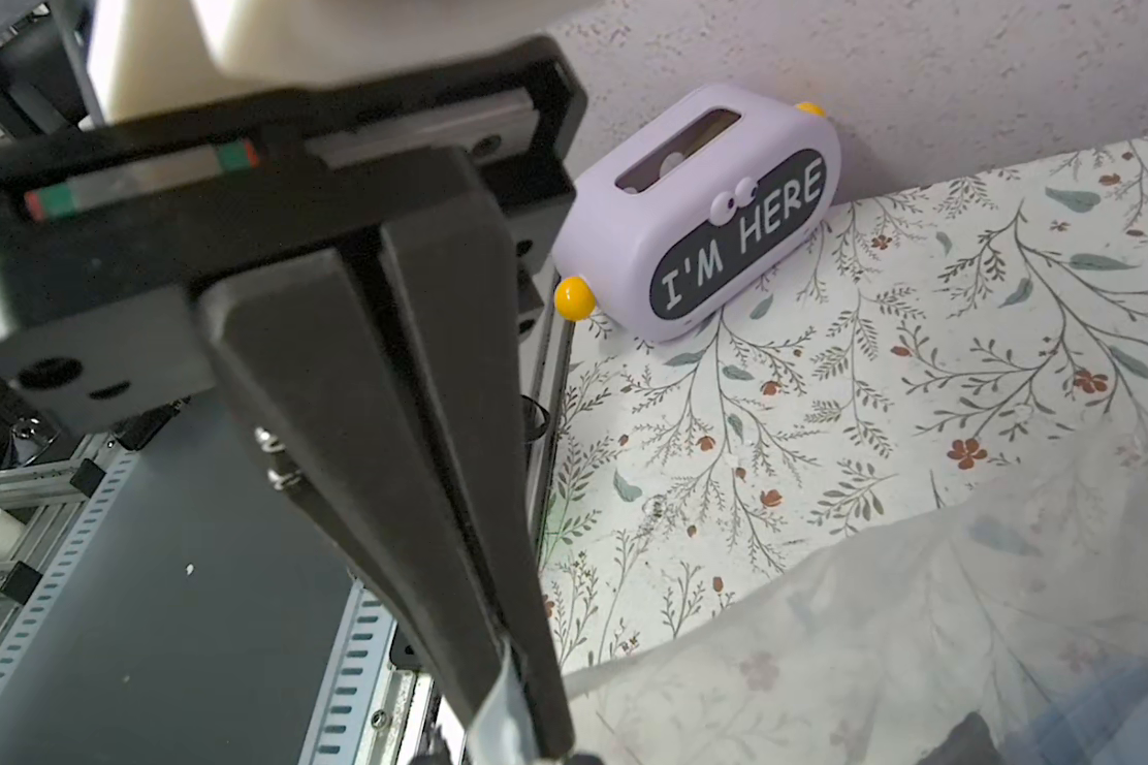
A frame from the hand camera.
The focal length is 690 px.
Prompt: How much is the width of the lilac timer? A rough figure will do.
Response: 132 millimetres

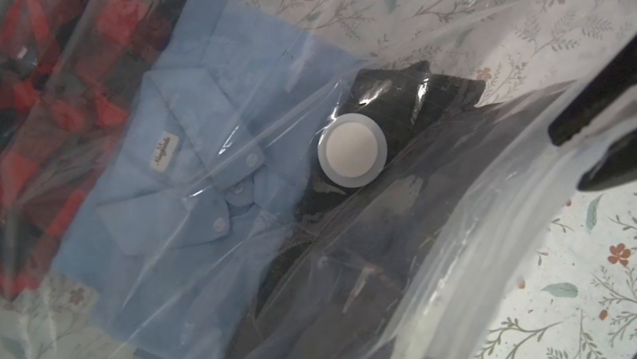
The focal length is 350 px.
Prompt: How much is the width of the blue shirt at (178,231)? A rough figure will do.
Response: 168 millimetres

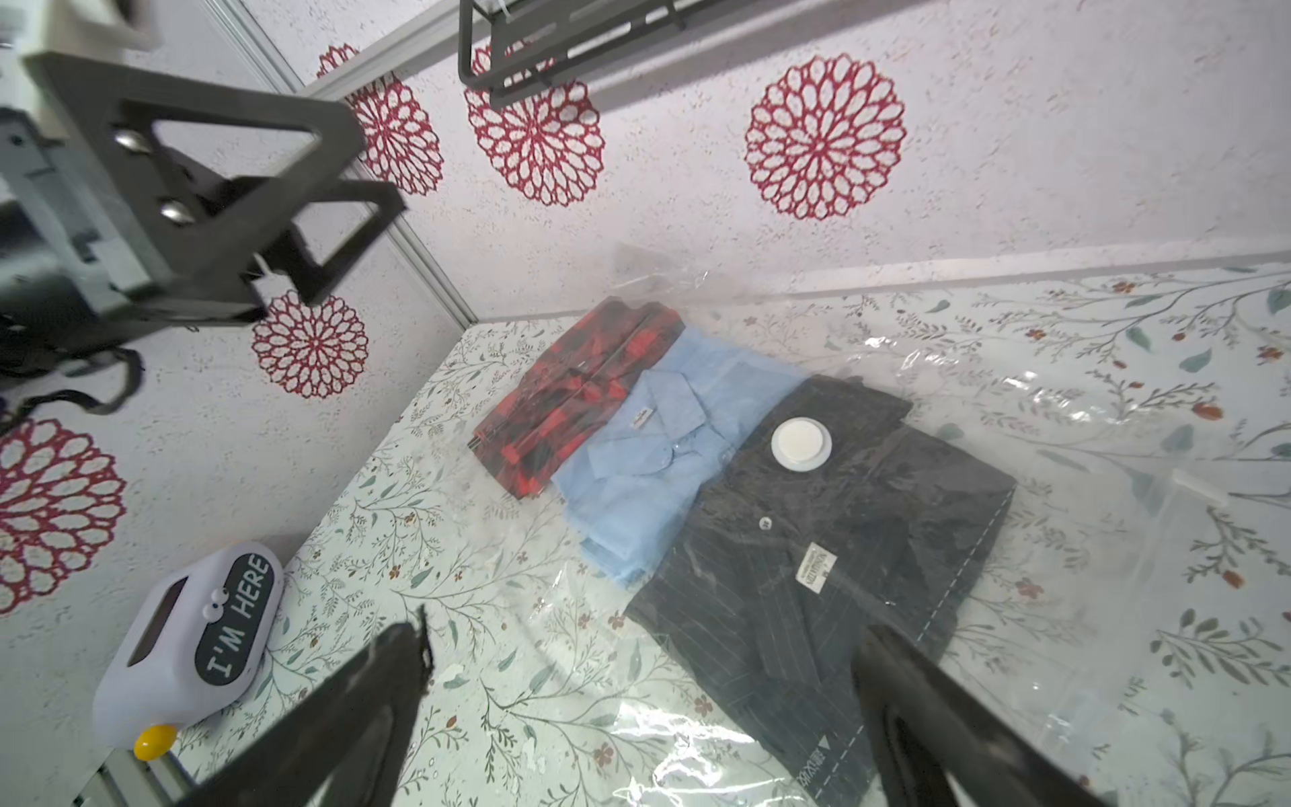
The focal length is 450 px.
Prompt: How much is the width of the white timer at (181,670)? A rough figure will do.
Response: 151 millimetres

